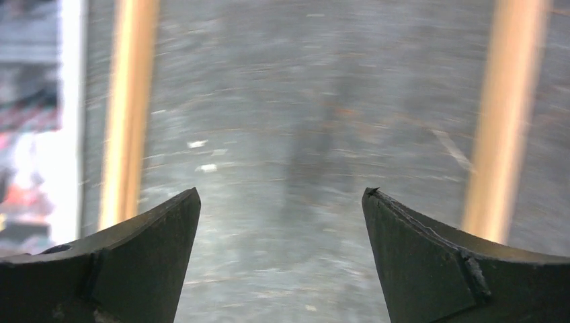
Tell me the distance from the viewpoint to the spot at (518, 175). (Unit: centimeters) 24.6 cm
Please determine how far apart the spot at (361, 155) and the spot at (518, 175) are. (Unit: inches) 5.2 in
